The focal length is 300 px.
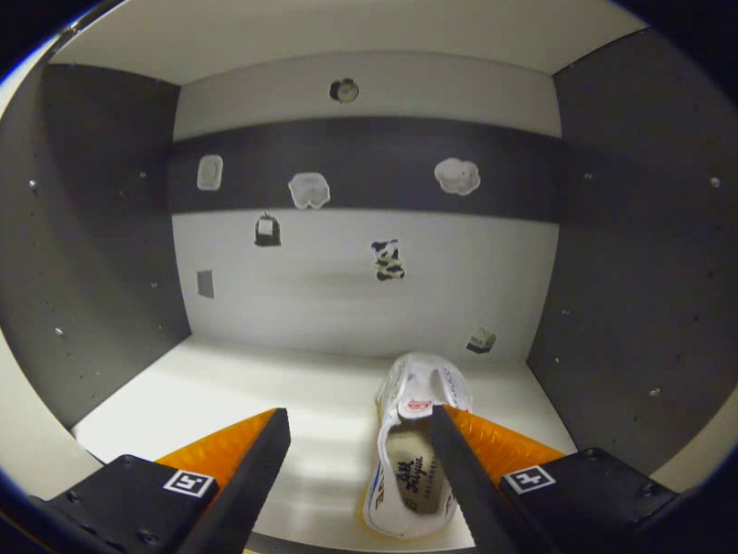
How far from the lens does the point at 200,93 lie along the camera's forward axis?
0.905ft

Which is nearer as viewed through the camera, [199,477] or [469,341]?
[199,477]

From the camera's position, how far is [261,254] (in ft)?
1.133

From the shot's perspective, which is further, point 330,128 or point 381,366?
point 381,366

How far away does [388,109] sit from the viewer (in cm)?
27.7

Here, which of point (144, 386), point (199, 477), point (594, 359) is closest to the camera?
point (199, 477)

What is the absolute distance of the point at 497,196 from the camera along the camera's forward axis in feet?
0.965

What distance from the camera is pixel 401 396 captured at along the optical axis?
0.669 ft

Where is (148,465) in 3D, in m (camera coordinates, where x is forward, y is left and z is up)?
(0.058, 0.075, -0.074)

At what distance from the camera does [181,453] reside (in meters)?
0.078

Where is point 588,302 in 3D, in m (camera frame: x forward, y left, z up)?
(0.228, -0.215, -0.027)

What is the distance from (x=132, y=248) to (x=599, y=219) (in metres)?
0.507

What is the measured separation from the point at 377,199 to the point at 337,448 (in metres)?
0.288

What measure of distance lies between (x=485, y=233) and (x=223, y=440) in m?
0.318

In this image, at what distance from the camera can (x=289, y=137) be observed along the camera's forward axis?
296mm

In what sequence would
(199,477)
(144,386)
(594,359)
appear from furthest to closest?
(144,386), (594,359), (199,477)

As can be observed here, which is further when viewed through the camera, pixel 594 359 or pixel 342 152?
pixel 342 152

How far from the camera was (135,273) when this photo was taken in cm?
27.5

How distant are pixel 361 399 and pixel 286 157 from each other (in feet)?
1.052

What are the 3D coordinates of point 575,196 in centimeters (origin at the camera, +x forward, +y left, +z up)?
(24.9, -22.5, 9.9)

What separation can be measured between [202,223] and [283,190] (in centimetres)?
12.6

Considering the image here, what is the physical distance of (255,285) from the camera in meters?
0.360

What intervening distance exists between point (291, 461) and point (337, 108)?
0.407 meters
